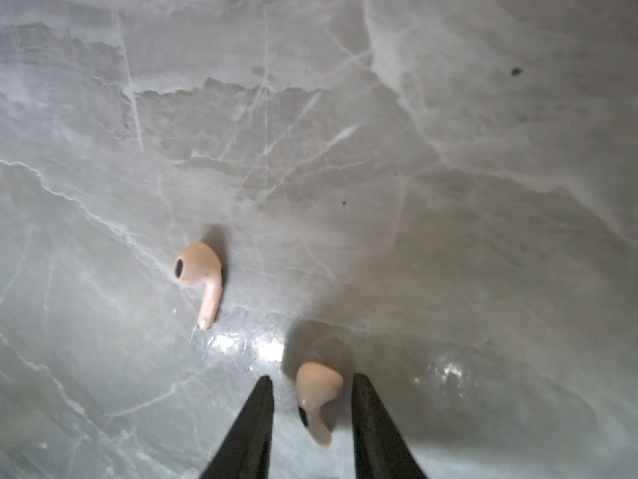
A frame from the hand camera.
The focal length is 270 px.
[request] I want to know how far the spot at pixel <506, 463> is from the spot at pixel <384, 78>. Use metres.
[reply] 0.130 meters
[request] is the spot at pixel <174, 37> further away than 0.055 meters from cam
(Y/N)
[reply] Y
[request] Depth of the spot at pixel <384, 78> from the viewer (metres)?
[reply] 0.090 meters
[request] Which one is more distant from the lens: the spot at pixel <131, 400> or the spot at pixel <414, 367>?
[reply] the spot at pixel <131, 400>
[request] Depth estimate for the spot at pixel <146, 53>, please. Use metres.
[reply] 0.102 meters
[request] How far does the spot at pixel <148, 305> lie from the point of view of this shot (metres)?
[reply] 0.114 meters
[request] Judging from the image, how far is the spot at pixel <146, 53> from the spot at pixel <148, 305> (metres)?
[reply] 0.096 meters
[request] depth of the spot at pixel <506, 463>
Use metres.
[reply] 0.096 meters
